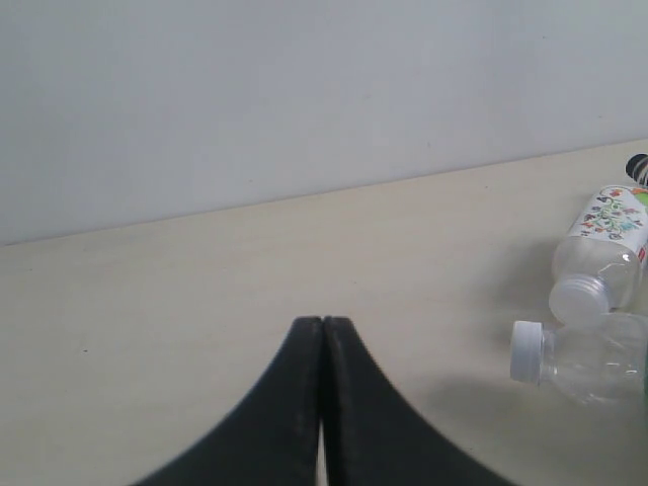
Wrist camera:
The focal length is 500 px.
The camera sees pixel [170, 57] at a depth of 0.50 metres.
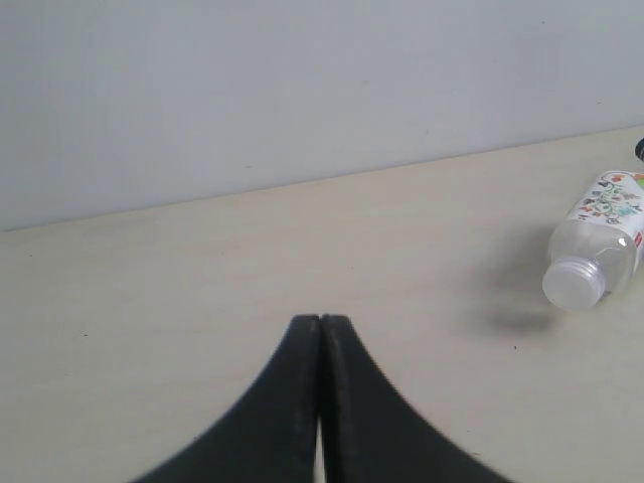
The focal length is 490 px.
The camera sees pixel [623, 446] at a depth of 0.28 metres.
